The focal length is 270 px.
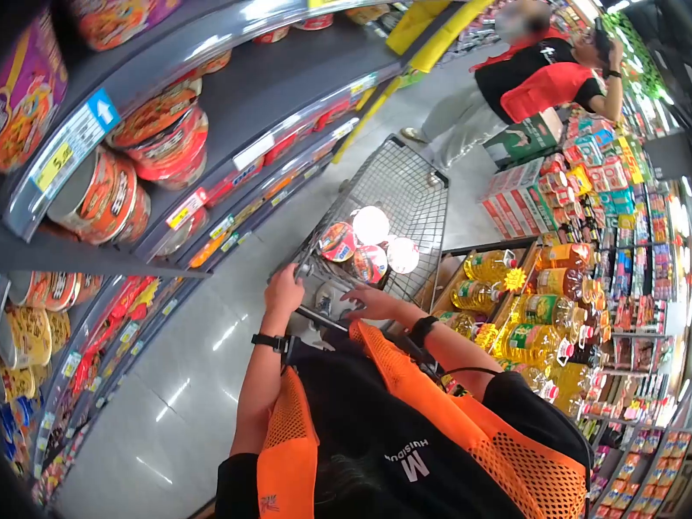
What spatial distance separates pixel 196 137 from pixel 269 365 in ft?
1.395

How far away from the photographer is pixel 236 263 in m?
1.288

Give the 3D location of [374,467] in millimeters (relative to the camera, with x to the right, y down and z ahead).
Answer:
(27, 224, 220)

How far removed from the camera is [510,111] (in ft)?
3.298

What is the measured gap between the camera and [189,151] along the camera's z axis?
1.093ft

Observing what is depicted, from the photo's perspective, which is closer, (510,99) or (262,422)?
(262,422)

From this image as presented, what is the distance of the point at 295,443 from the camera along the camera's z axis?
27.7 centimetres

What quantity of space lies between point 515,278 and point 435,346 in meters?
0.780

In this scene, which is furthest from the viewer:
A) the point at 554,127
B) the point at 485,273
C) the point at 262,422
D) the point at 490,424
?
the point at 554,127

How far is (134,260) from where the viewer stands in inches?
15.10

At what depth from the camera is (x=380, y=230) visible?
102.2 cm

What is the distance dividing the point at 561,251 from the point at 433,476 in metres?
1.171

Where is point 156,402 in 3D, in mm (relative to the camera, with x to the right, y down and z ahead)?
(-1012, 750, 984)

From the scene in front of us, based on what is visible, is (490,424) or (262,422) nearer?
(490,424)

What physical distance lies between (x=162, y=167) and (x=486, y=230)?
2.103m

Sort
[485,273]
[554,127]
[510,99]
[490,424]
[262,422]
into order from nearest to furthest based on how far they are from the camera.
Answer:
[490,424] < [262,422] < [510,99] < [485,273] < [554,127]

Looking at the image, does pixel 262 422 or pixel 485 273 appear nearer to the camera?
pixel 262 422

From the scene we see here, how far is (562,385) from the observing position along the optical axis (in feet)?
3.132

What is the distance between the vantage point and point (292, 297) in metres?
0.555

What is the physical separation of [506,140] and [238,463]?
2628mm

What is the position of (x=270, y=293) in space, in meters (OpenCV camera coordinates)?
(-0.163, 0.073, 0.556)

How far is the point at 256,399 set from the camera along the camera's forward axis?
42.1cm

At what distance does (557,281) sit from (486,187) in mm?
1395
